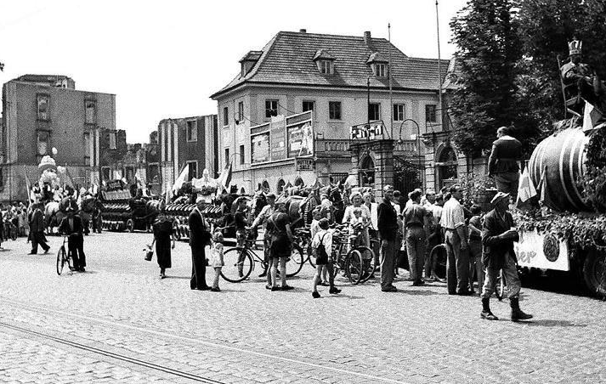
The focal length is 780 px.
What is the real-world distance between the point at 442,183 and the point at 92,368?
29013mm

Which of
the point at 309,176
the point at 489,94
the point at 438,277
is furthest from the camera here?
the point at 309,176

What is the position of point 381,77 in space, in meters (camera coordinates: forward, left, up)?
(62.63, -6.35, 9.28)

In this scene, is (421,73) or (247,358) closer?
(247,358)

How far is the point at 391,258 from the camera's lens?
14.2 m

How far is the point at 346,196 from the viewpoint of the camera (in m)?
25.5

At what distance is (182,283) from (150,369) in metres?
9.12

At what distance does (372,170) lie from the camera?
3875 centimetres

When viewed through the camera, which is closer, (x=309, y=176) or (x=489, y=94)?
(x=489, y=94)

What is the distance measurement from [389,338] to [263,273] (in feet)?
28.4

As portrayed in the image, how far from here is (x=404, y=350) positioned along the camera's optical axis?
8387 mm

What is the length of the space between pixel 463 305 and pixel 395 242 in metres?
2.89

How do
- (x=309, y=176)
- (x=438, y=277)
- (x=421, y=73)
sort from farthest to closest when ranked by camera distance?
(x=421, y=73), (x=309, y=176), (x=438, y=277)

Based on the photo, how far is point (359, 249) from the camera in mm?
15787

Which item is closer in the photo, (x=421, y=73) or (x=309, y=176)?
(x=309, y=176)

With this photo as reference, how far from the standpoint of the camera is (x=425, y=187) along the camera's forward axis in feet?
123

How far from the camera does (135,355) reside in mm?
8438

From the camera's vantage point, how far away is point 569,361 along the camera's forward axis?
757cm

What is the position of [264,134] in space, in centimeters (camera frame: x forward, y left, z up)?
(5362, 263, 396)

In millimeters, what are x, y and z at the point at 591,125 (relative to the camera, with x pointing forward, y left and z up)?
(12570, -4749, 1100)

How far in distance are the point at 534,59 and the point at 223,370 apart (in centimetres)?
3041

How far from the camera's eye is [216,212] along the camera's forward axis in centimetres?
3149

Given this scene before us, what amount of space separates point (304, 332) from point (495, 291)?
2949 mm
